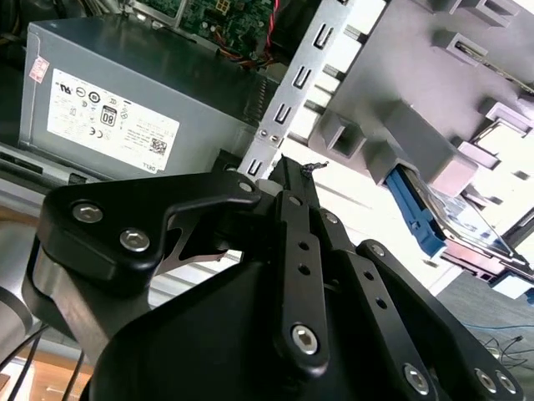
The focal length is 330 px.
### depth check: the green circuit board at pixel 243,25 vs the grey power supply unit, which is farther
the green circuit board

